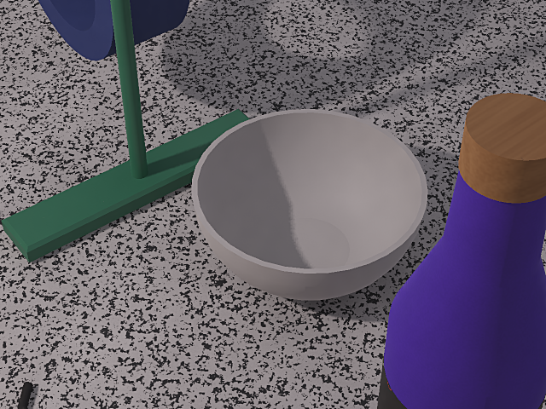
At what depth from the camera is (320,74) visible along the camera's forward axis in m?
0.703

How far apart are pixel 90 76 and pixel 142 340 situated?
0.724 feet

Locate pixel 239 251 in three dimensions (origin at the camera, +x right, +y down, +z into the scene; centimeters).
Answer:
(-1.6, 2.3, 52.2)

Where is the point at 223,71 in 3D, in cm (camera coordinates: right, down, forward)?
(-3.2, -8.7, 70.5)

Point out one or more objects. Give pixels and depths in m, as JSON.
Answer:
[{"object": "bowl", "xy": [309, 202], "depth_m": 0.611}]

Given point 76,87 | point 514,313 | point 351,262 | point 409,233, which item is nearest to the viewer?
point 514,313

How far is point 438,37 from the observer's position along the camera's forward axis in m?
0.732

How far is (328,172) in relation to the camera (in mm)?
610

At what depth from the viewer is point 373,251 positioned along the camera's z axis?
582mm

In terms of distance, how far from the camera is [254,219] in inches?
23.64

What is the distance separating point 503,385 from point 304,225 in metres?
0.254

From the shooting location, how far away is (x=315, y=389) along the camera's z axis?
0.528 meters

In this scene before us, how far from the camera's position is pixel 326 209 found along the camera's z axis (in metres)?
0.609

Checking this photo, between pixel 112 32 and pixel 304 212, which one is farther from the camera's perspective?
pixel 304 212

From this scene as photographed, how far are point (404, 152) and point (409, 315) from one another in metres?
0.218

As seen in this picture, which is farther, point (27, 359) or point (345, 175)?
point (345, 175)

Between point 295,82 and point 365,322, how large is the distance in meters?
0.200

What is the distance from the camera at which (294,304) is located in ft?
1.858
